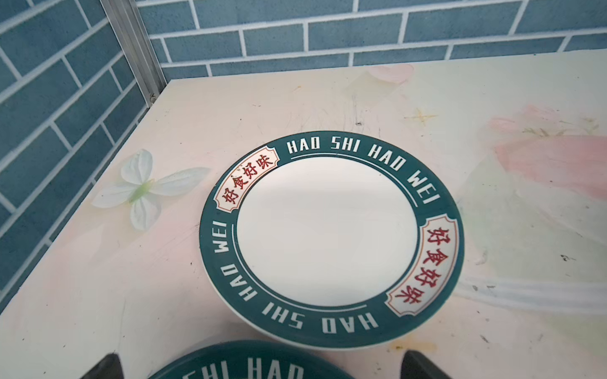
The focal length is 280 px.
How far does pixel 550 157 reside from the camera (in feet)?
0.88

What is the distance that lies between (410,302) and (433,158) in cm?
14.2

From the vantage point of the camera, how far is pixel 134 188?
26.3 cm

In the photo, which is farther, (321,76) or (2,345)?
(321,76)

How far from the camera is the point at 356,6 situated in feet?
1.25

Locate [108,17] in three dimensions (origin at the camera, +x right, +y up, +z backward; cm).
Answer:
(-27.9, 22.9, -37.1)

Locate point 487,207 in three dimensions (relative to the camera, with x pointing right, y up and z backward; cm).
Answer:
(13.4, -1.3, -23.6)

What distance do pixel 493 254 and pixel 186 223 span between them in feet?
0.75

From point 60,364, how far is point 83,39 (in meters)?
0.37

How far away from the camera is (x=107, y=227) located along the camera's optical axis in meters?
0.23

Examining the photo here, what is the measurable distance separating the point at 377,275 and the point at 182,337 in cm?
13.4

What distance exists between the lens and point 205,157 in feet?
0.95

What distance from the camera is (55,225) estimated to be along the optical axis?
11.51 inches

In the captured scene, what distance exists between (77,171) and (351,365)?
0.38m

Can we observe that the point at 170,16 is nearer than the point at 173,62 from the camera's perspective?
Yes

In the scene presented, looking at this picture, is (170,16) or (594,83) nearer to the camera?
(594,83)

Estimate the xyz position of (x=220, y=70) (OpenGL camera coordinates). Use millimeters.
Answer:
(-136, 176, -440)

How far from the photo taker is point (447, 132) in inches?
11.66

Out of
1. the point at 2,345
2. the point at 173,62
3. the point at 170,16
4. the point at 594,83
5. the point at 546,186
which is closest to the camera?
the point at 2,345

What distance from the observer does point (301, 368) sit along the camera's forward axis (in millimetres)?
147

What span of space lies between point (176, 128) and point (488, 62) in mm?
379

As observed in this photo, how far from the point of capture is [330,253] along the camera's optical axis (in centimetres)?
20.9

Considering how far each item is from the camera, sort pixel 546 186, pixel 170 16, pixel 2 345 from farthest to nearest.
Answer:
1. pixel 170 16
2. pixel 546 186
3. pixel 2 345
